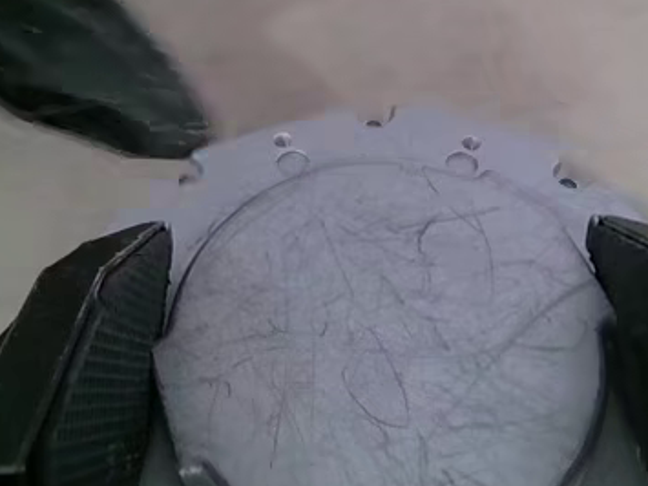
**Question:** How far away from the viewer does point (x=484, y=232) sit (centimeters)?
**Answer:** 9.8 centimeters.

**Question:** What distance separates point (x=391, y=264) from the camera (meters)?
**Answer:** 0.096 meters.

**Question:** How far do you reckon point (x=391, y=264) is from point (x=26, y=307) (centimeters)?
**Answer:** 4.5 centimeters.

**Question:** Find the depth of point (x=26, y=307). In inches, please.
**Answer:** 2.9 inches.

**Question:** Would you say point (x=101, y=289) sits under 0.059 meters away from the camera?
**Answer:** Nope.

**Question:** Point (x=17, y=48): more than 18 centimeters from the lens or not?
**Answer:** Nope.

